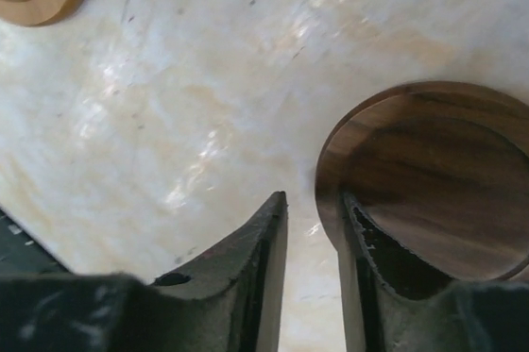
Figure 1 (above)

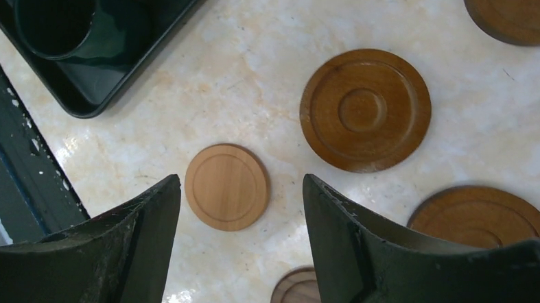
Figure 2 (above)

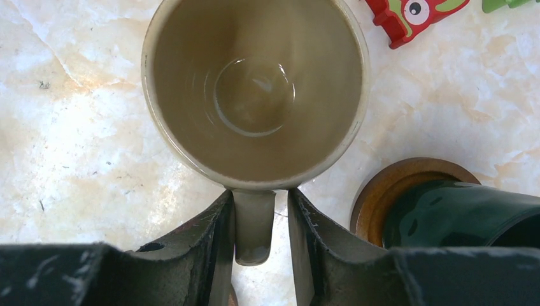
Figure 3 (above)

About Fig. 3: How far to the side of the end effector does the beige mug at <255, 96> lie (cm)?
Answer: left by 0.5
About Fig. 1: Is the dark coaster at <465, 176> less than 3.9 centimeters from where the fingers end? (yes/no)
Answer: no
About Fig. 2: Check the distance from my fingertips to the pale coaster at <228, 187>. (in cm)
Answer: 15.6
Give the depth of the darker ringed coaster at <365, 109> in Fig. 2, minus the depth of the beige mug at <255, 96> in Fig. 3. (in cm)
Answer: 8.2
